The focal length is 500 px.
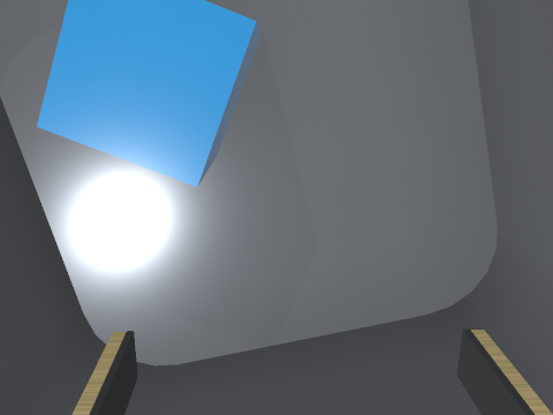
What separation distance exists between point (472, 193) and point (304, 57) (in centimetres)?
8.5

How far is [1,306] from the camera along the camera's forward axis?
165 millimetres

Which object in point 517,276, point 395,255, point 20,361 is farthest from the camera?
point 395,255

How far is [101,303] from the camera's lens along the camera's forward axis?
21.7cm

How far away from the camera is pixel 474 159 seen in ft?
0.650

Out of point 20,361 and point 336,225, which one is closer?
point 20,361

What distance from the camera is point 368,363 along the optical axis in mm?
194

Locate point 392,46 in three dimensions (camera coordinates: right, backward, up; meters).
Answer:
(0.042, -0.186, 0.059)

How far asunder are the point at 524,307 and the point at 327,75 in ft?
0.356

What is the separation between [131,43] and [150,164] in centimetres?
3.4

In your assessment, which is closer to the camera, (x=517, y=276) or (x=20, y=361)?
(x=20, y=361)

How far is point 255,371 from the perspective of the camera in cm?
20.6

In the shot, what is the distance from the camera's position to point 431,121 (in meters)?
0.194

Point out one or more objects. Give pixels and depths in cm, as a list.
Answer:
- cube (149, 81): 14.2 cm

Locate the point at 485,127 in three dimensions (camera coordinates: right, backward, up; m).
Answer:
(0.079, -0.194, 0.030)

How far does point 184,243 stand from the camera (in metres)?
0.209

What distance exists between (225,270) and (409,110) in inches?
3.84

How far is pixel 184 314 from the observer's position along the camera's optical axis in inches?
8.57
